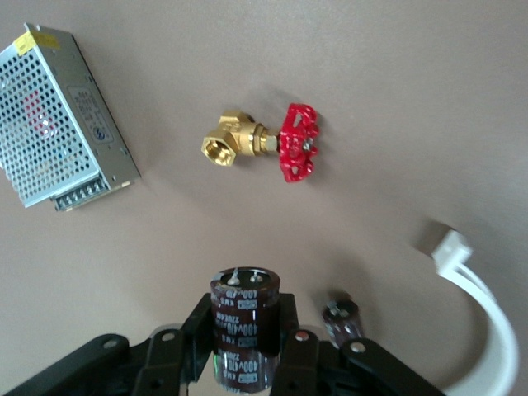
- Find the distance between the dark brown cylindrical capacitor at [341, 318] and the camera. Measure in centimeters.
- 24.5 centimeters.
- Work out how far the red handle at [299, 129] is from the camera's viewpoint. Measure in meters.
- 0.190 meters.
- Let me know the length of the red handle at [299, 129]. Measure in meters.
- 0.048 meters.
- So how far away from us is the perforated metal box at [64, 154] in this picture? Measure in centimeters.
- 25.1 centimeters.
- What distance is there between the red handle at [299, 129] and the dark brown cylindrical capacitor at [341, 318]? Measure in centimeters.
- 14.8 centimeters.
